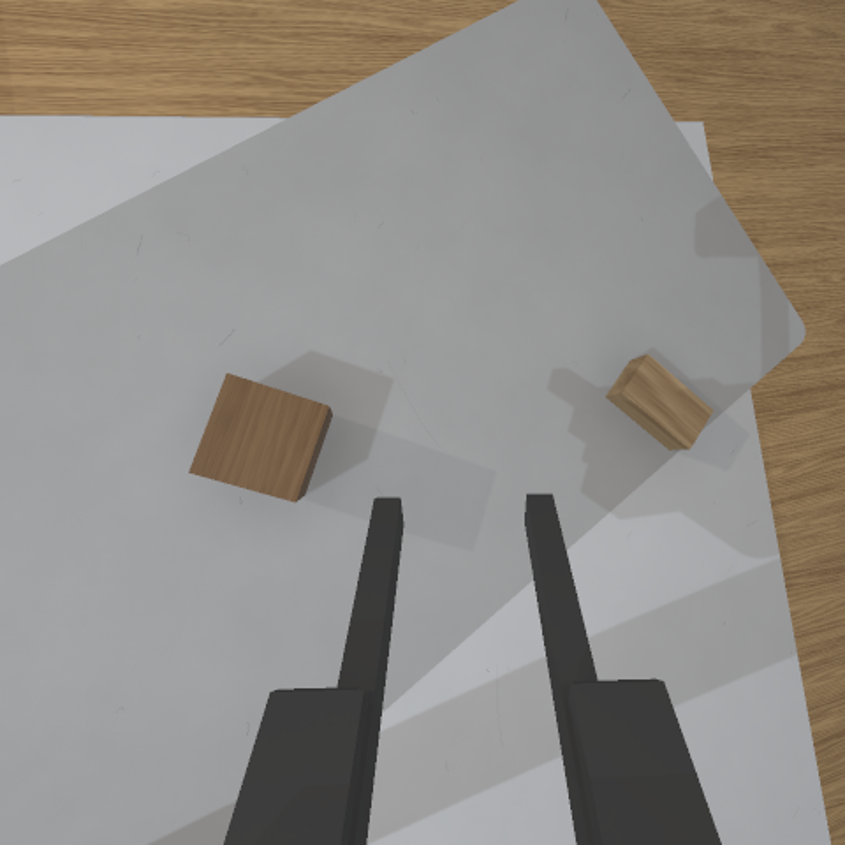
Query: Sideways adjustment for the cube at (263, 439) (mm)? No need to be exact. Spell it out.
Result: Ninety-seven millimetres left
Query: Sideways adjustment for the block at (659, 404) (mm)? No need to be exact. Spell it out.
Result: One hundred thirty-two millimetres right
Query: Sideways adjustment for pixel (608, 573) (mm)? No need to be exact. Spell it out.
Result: Ninety-nine millimetres right
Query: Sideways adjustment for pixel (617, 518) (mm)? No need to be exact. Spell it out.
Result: One hundred seven millimetres right
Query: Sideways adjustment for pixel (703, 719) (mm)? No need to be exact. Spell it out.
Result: One hundred sixty-six millimetres right
